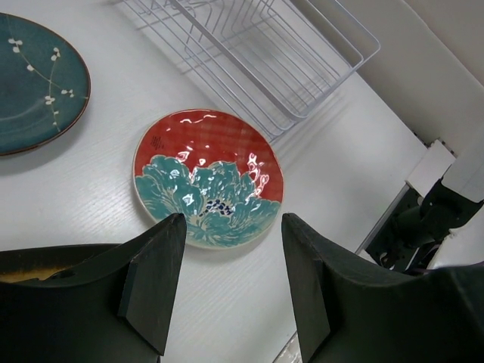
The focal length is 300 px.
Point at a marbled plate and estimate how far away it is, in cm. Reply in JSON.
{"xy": [204, 166], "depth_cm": 43.2}
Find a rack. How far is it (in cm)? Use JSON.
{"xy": [261, 56], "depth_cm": 59.4}
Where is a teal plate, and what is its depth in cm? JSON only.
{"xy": [44, 75], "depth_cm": 39.4}
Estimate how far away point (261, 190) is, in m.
0.444
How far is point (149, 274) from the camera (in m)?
0.093
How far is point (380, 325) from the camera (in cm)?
5.0
